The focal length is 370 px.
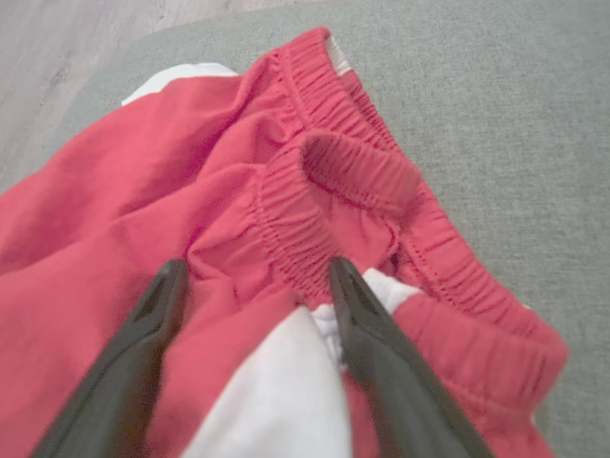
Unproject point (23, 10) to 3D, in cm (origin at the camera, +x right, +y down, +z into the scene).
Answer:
(-87.2, -68.8, 103.8)

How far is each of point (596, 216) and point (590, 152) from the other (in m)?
0.031

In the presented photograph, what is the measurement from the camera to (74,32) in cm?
94.1

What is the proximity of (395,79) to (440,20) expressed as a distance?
58 mm

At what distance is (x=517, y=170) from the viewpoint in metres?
0.163

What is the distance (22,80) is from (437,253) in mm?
1164

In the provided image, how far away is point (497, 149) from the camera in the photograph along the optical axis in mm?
169

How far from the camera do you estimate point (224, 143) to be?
0.428ft

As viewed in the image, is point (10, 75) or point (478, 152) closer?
point (478, 152)

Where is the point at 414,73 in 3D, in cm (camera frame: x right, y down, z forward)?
(5.6, -8.0, 20.0)

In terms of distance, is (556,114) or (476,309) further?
(556,114)

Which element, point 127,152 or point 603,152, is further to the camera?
point 603,152

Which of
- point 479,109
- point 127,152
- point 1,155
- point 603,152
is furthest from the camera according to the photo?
point 1,155

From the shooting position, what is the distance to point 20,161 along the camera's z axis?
2.486 ft

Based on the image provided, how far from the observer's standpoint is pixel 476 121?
0.585ft

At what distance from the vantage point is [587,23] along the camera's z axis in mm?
207

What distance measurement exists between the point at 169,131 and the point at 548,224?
0.147 m

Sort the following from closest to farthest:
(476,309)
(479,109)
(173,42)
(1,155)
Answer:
(476,309), (479,109), (173,42), (1,155)

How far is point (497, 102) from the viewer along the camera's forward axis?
0.183 metres

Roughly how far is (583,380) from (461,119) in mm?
114

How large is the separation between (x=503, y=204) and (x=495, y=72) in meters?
0.078

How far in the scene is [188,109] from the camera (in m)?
0.138

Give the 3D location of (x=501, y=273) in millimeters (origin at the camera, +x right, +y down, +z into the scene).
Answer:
(71, 16, 142)
